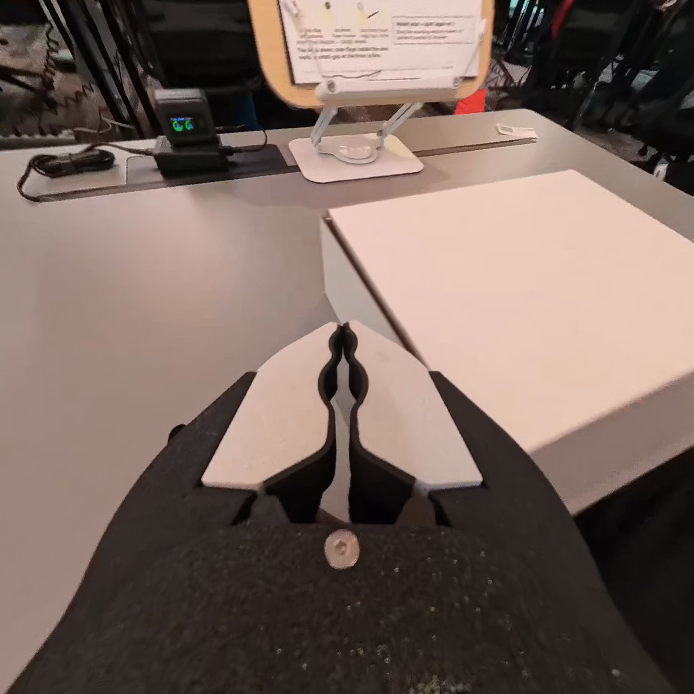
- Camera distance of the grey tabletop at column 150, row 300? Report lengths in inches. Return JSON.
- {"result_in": 12.8}
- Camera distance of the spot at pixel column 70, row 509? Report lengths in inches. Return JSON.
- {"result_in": 8.3}
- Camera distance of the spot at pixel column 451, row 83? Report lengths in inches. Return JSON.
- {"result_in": 16.2}
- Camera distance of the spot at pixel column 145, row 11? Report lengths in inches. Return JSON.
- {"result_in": 45.0}
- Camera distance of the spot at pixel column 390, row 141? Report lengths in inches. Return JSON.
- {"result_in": 23.3}
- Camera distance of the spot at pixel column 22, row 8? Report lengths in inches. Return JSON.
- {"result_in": 53.3}
